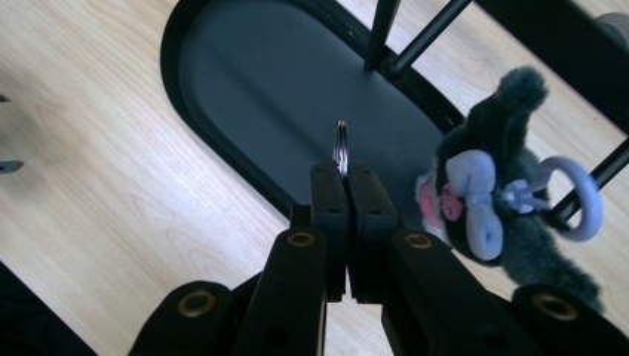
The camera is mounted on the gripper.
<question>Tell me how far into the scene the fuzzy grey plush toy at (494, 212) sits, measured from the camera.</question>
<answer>about 13.8 centimeters</answer>
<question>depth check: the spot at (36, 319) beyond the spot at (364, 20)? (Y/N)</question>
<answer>Y</answer>
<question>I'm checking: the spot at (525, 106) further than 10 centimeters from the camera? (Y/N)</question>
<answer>Y</answer>
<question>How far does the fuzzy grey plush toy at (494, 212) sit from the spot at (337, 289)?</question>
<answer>about 9.3 centimeters</answer>
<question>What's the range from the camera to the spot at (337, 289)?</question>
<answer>about 8.1 centimeters</answer>
